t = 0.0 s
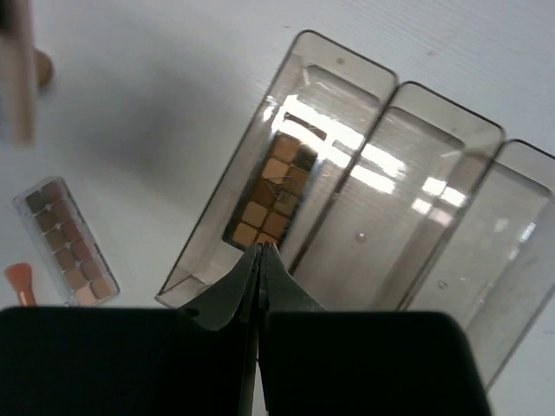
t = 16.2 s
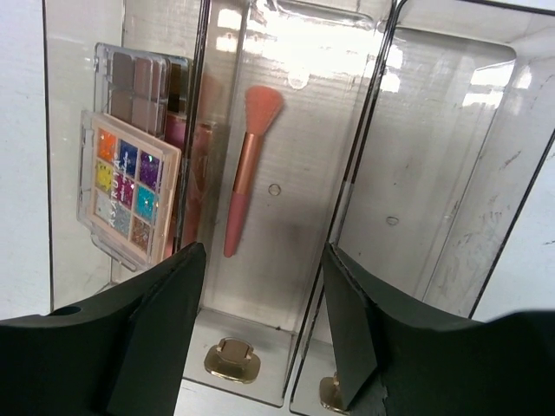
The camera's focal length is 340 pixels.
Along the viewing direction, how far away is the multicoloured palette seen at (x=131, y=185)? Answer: 18.6 cm
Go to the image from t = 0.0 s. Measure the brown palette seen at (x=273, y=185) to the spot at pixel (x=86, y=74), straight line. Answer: 21.0 cm
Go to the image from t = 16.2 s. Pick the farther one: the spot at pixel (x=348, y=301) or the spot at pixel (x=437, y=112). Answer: The spot at pixel (x=437, y=112)
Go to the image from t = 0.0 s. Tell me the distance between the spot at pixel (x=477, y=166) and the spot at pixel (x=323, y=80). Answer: 14.7 cm
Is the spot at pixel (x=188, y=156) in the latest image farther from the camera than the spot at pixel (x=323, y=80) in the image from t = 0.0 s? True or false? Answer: False
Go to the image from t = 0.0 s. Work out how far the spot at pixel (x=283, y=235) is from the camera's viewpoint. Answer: 29.9 cm
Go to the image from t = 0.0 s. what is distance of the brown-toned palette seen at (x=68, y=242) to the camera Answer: 32.9 cm
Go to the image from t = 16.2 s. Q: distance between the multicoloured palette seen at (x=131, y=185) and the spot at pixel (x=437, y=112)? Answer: 18.0 cm
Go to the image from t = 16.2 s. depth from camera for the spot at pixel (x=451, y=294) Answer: 19.7 cm
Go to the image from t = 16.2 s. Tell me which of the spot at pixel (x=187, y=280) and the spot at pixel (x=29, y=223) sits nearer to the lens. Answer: The spot at pixel (x=187, y=280)
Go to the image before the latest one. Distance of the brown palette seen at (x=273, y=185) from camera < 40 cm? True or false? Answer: True
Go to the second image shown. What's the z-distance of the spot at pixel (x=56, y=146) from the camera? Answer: 18.5 cm
